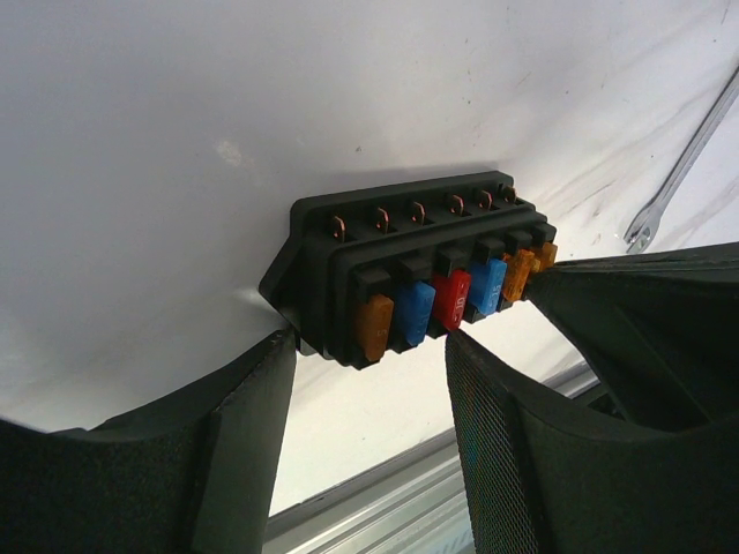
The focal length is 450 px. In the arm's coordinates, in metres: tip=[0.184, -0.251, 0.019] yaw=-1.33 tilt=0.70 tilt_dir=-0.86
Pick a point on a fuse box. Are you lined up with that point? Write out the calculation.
Fuse box: pixel (381, 268)
Where the gripper would land, going straight down: (327, 312)
Gap right in the image ≈ 0.002 m
Gap up in the image ≈ 0.032 m
Image right, in the arm's axes = (cos(yaw), sin(yaw)) = (cos(-1.33), sin(-1.33)) = (0.238, -0.971)
Image up, in the arm's axes = (-sin(yaw), cos(yaw)) = (0.971, 0.238)
Move = gap right · image right + gap up · image up = 0.002 · (0.238, -0.971) + 0.032 · (0.971, 0.238) = (0.032, 0.006) m
Goal = tip + move = (0.184, -0.251) + (0.032, 0.006) = (0.216, -0.245) m
Length of the move = √(0.032² + 0.006²) = 0.033 m
Lined up (within 0.02 m)? 0.033 ≥ 0.02, so no
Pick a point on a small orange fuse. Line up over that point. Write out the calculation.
Small orange fuse: pixel (373, 317)
Where the gripper would land, going straight down: (327, 312)
Gap right in the image ≈ -0.007 m (measured in the arm's xy plane; from this camera angle, the point appears right of the landing spot)
Gap up in the image ≈ 0.022 m
Image right, in the arm's axes = (cos(yaw), sin(yaw)) = (cos(-1.33), sin(-1.33)) = (0.238, -0.971)
Image up, in the arm's axes = (-sin(yaw), cos(yaw)) = (0.971, 0.238)
Move = gap right · image right + gap up · image up = -0.007 · (0.238, -0.971) + 0.022 · (0.971, 0.238) = (0.020, 0.012) m
Goal = tip + move = (0.184, -0.251) + (0.020, 0.012) = (0.204, -0.239) m
Length of the move = √(0.020² + 0.012²) = 0.023 m
Lined up before the move (within 0.02 m)? 0.023 ≥ 0.02, so no
